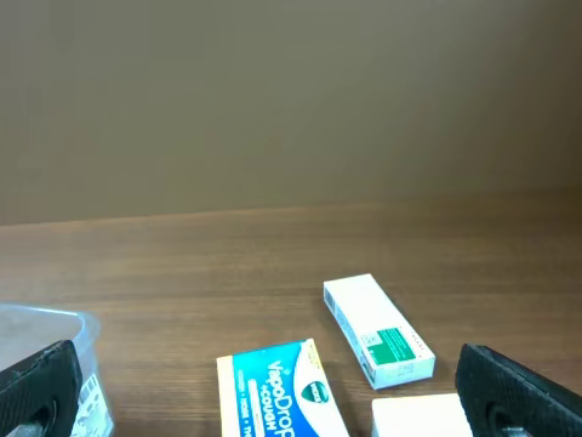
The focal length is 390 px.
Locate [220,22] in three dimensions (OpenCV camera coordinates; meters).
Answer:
(-0.095, -0.261, 0.519)

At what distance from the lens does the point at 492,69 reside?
54.8 cm

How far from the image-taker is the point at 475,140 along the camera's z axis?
0.593 m

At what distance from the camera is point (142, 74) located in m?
0.548

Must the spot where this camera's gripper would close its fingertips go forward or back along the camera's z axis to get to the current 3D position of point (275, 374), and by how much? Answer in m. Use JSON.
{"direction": "forward", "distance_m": 0.198}

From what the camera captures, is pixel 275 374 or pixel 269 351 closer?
pixel 275 374

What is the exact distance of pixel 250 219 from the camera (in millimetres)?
609

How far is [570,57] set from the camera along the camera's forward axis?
54.1cm

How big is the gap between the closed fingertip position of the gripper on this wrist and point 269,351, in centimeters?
23.2

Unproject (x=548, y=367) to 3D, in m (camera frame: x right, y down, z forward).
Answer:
(0.207, 0.119, 0.320)

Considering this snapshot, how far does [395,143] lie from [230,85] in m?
0.258

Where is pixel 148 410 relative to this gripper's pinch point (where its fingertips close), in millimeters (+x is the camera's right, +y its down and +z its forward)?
(-109, 116, 209)

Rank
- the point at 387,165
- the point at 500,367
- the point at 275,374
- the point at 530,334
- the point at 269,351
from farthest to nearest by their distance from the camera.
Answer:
the point at 387,165 > the point at 530,334 > the point at 269,351 > the point at 275,374 > the point at 500,367

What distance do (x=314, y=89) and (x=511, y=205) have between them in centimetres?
33.8

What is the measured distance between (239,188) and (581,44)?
516 millimetres

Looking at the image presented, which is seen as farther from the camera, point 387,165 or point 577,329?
point 387,165

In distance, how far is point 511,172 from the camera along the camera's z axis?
61.7 centimetres

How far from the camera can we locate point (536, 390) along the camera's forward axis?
7.1 cm

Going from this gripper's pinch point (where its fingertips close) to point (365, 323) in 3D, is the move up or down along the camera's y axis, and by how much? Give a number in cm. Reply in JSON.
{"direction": "down", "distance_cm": 5.6}

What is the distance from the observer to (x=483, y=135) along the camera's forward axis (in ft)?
1.935

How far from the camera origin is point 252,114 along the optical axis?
57.4cm

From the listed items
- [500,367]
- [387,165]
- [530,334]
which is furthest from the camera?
[387,165]

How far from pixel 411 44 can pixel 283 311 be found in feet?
1.289

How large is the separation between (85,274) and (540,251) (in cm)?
55.9

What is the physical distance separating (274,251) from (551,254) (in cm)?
32.9

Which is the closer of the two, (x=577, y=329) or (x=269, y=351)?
(x=269, y=351)

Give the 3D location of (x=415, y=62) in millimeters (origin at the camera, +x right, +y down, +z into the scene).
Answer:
(170, -214, 543)
